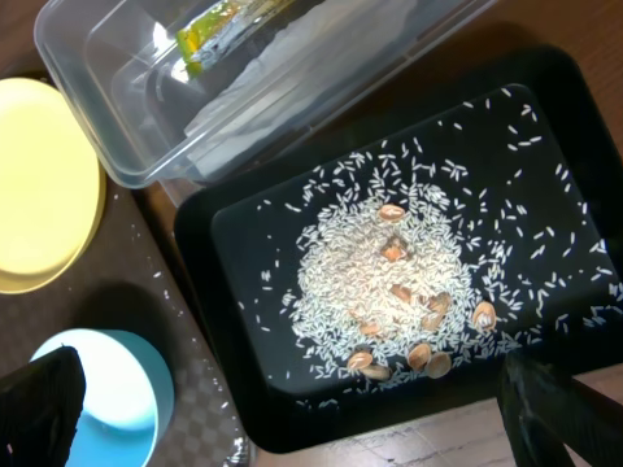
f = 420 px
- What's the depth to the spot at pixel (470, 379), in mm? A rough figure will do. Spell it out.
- two hundred eighty-three millimetres
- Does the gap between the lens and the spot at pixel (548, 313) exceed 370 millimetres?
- no
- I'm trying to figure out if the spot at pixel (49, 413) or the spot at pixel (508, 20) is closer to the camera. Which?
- the spot at pixel (49, 413)
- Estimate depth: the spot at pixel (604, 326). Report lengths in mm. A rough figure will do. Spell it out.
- two hundred seventy millimetres
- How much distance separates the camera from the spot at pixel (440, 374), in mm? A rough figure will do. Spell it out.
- two hundred ninety millimetres
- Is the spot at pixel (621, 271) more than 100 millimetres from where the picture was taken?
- yes
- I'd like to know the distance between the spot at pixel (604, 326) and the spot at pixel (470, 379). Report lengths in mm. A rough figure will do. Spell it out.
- eighty-seven millimetres
